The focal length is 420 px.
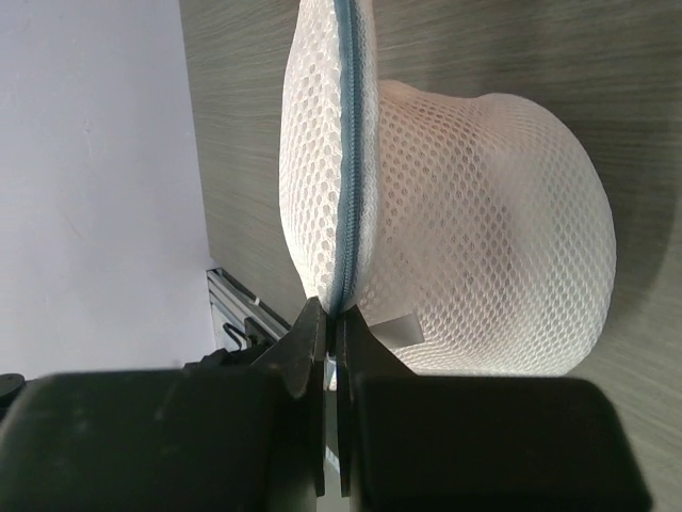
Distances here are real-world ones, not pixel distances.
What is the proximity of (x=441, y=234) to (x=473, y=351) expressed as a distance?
0.055 metres

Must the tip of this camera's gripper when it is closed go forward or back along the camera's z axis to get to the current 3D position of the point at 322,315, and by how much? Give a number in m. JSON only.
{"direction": "back", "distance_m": 0.029}

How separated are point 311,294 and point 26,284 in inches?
29.74

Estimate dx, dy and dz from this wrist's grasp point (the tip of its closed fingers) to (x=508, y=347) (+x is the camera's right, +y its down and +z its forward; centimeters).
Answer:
(6.9, 1.9, 1.7)

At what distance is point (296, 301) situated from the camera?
21.55 inches

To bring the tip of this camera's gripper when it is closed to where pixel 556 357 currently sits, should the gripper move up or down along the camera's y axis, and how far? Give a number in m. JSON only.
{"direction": "down", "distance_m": 0.026}

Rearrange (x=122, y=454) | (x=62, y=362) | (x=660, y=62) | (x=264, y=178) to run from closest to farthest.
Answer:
(x=122, y=454) → (x=660, y=62) → (x=264, y=178) → (x=62, y=362)

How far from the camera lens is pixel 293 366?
0.084m

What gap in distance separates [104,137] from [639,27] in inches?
28.88

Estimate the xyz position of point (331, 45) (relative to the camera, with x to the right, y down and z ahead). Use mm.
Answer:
(-3, -56, 110)

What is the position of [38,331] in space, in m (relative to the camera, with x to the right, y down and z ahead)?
(-0.526, 0.131, 0.715)

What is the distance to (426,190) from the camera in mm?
136

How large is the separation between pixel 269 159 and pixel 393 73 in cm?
24.6

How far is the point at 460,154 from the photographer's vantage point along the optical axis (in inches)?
5.59

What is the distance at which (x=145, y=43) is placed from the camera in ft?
2.233

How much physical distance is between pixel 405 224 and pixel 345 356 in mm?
56

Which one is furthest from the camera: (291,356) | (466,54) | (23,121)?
(23,121)

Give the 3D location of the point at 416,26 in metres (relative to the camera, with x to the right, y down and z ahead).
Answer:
(0.052, -0.163, 0.295)

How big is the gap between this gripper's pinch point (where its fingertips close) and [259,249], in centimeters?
48.3

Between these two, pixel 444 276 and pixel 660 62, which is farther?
pixel 660 62

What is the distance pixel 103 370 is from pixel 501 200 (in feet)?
2.833

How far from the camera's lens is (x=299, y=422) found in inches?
1.95

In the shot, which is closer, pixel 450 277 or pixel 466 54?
pixel 450 277

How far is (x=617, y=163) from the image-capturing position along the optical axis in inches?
8.27

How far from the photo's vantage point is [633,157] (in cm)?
20.3

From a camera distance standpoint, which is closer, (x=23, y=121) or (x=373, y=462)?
(x=373, y=462)

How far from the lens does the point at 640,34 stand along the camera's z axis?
191 millimetres
